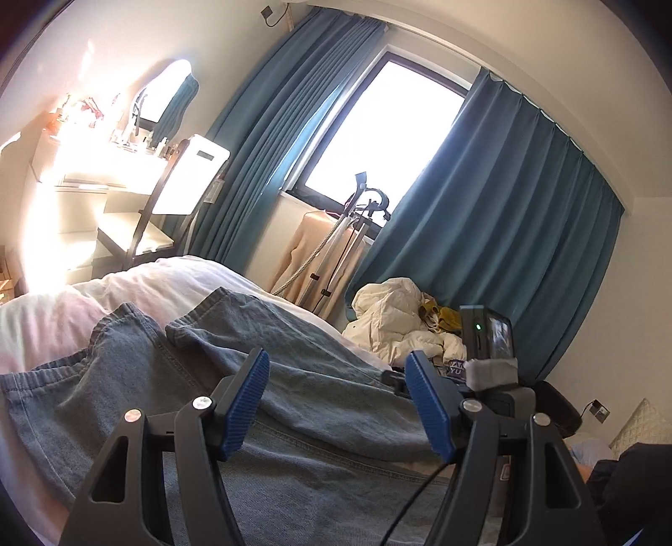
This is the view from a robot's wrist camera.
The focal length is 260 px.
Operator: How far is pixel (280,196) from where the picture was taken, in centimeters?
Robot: 150.8
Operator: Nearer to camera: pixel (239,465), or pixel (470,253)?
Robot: pixel (239,465)
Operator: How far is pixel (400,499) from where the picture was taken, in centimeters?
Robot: 23.5
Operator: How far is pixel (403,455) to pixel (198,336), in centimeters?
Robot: 31.4
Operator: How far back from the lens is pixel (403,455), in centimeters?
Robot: 30.0
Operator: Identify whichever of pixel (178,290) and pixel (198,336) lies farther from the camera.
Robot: pixel (178,290)
